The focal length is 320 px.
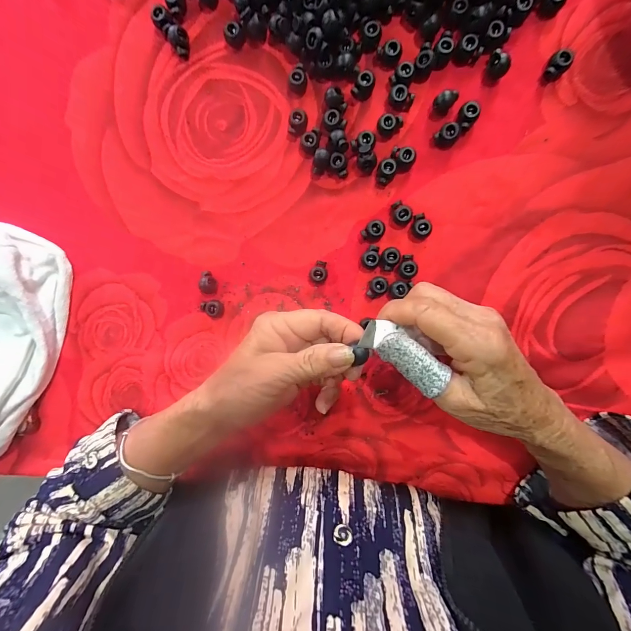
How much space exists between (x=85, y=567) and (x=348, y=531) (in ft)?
0.580

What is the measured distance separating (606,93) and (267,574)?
408mm

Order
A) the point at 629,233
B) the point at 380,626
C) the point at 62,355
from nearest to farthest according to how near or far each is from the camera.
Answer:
the point at 380,626
the point at 629,233
the point at 62,355

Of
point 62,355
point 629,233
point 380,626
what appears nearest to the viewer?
point 380,626

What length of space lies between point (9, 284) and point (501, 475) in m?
0.429

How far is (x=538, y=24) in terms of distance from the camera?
23.7cm

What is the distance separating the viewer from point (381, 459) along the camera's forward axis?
10.60 inches

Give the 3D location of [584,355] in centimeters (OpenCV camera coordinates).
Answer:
(21.5, 3.2, 25.2)

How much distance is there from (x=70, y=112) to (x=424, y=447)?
0.416 metres

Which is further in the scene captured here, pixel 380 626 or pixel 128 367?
pixel 128 367

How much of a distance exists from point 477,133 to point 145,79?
27.6 centimetres

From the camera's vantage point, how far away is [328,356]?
0.659 ft

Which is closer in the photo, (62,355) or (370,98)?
(370,98)

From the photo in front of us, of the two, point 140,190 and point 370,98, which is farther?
point 140,190

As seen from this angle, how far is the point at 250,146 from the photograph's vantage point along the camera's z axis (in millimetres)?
267

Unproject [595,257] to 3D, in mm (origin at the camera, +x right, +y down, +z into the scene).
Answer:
(221, -45, 249)

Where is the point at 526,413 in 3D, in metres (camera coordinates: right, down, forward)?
(0.124, 0.058, 0.185)

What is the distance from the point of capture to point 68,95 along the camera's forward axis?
0.885 ft

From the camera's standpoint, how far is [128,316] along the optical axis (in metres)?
0.288

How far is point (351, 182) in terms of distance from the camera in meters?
0.260

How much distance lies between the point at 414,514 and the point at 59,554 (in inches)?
9.65

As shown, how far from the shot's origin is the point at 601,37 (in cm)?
23.4

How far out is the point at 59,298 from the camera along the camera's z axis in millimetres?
284
